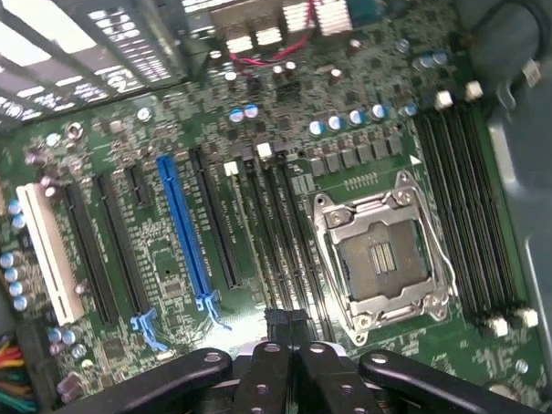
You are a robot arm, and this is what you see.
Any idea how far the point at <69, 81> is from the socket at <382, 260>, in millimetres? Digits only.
210
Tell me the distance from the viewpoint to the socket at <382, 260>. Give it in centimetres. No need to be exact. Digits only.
24
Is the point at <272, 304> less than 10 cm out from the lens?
No
